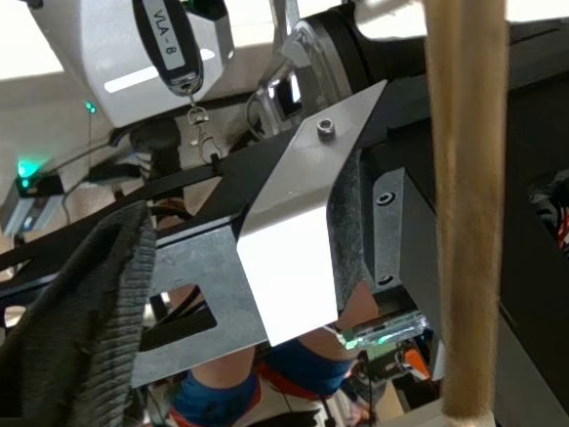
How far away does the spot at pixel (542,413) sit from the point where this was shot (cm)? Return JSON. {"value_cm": 26.6}
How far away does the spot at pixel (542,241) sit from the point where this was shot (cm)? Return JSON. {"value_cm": 28.8}
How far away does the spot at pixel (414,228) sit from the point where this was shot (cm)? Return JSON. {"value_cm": 36.0}
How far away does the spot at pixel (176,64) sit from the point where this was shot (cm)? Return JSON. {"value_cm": 36.0}
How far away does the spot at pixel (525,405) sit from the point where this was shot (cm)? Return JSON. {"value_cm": 28.3}
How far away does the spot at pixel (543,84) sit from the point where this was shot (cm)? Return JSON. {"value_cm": 34.2}
